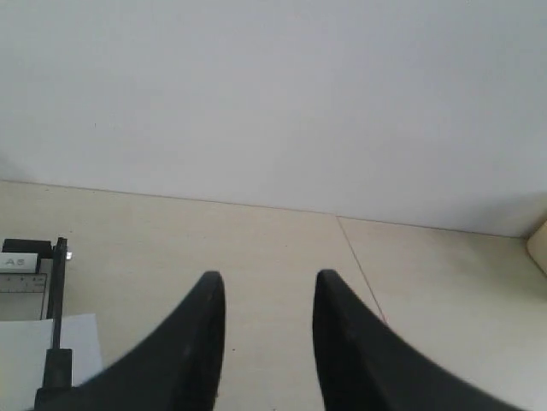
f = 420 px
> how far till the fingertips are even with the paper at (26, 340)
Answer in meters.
0.182 m
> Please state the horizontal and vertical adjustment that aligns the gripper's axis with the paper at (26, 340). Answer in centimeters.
19.8 cm to the left, 16.5 cm down
